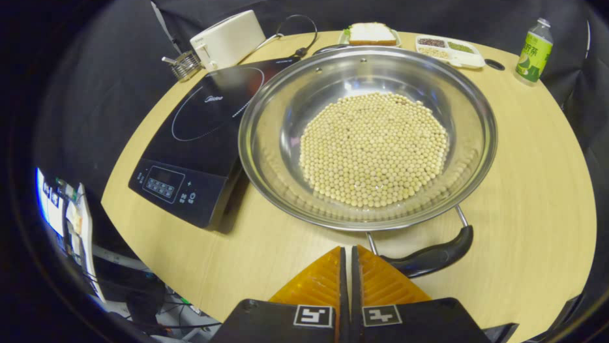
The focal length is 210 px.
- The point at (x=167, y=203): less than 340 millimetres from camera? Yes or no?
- yes
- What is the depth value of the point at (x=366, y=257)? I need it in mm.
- 120 millimetres
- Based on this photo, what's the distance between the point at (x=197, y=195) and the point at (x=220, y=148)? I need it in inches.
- 2.9 inches
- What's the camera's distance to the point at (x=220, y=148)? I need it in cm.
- 25.6 centimetres
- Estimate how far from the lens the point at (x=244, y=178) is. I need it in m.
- 0.283 metres
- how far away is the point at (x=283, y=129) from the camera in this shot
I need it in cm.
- 26.7 centimetres
